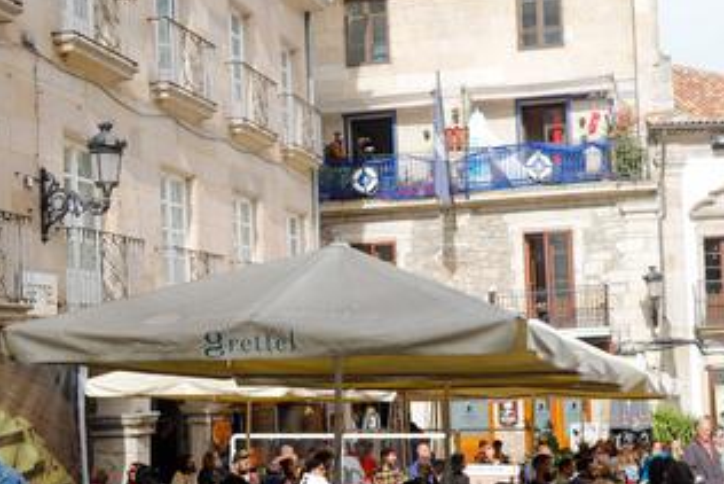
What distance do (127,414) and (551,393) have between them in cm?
653

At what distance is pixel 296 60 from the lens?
2287cm

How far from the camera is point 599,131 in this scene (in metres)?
27.4

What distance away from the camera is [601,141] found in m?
27.1

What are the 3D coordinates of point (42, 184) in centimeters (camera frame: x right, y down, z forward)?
(-355, -62, 1375)

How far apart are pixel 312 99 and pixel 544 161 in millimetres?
6320

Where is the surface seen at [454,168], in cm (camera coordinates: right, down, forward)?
(218, -169, 2766)

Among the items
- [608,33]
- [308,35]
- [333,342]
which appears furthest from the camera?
[608,33]

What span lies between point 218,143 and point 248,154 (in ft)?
4.22

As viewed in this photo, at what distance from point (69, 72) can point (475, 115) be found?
14755 millimetres

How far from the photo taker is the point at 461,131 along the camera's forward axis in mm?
27824

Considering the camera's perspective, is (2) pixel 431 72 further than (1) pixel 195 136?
Yes

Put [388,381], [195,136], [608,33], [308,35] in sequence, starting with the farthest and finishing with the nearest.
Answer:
[608,33] → [308,35] → [195,136] → [388,381]

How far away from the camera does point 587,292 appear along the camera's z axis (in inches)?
1044

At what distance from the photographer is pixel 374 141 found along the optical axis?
96.5 ft

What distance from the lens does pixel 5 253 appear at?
12.8 m

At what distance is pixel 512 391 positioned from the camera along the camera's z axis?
12730 millimetres

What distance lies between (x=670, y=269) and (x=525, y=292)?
3.40m

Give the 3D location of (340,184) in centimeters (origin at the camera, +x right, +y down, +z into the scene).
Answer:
(-48, -134, 2838)

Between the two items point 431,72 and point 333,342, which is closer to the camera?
point 333,342

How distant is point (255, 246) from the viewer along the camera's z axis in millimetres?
20533

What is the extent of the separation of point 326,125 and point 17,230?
16.9m
